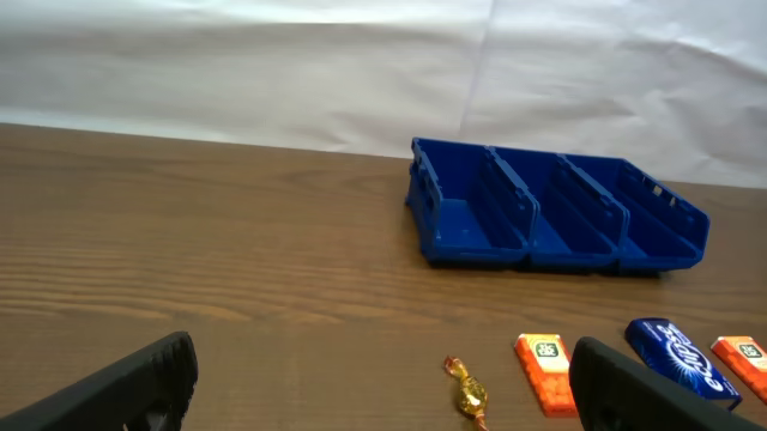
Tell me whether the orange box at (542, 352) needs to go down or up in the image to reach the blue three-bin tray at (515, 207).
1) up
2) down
1)
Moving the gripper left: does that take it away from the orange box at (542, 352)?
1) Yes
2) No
1)
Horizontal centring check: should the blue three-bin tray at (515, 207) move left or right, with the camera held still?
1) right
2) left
2)
